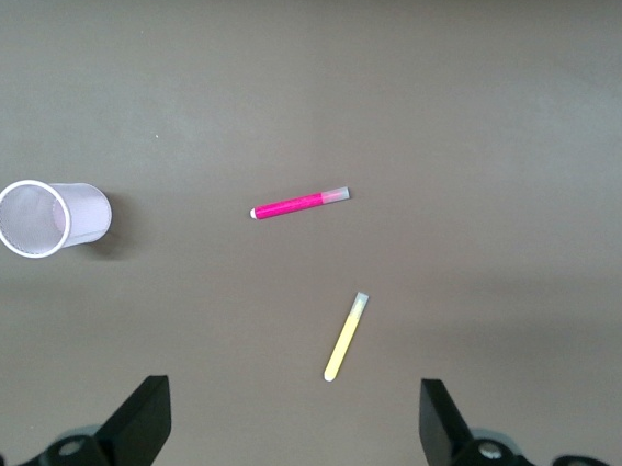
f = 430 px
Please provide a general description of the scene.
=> A pink pen and a yellow pen lie apart from each other on a plain surface, with a white mesh cup on its side at the left. Two black gripper fingers are visible along the bottom edge of the image.
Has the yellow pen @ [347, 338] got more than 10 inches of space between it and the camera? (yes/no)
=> Yes
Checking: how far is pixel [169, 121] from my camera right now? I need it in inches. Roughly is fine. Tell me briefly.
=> 23 inches, roughly.
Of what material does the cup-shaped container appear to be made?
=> White mesh, possibly metal
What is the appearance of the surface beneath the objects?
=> A plain, smooth, grey-brown surface
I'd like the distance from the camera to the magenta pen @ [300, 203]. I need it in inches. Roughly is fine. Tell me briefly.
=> Approximately 22 inches.
